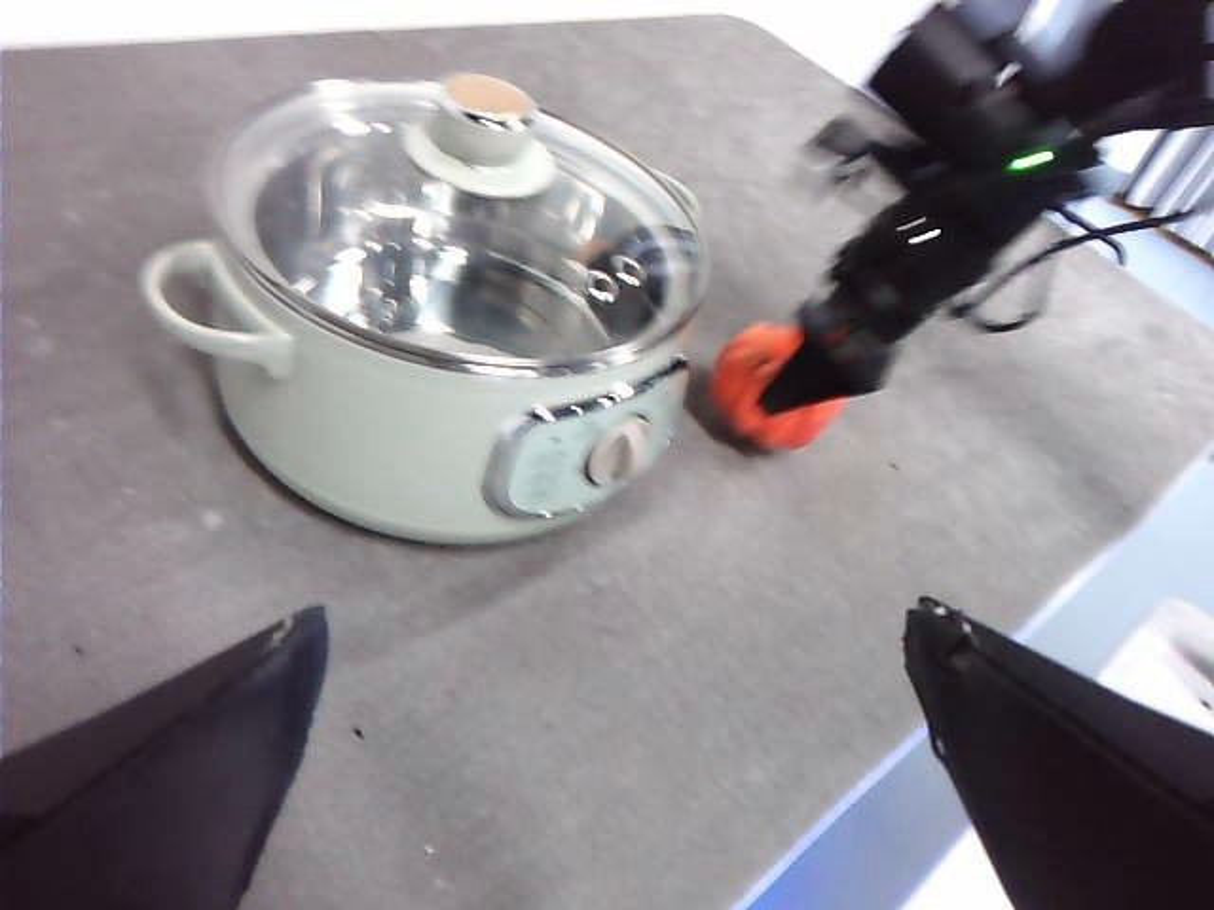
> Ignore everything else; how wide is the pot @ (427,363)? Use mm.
249 millimeters.
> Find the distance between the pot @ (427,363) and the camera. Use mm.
345 millimeters.
